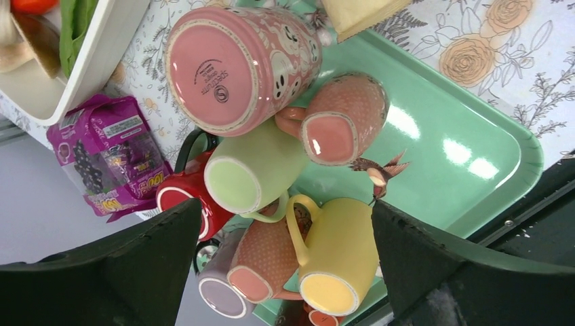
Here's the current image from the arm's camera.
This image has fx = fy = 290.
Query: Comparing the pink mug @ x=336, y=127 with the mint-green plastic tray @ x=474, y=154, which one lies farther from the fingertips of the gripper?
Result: The mint-green plastic tray
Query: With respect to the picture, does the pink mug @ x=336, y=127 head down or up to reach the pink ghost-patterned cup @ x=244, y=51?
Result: Up
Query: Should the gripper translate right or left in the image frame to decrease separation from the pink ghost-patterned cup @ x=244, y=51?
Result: Left
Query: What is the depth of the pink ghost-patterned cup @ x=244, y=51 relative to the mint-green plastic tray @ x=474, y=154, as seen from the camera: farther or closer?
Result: Closer
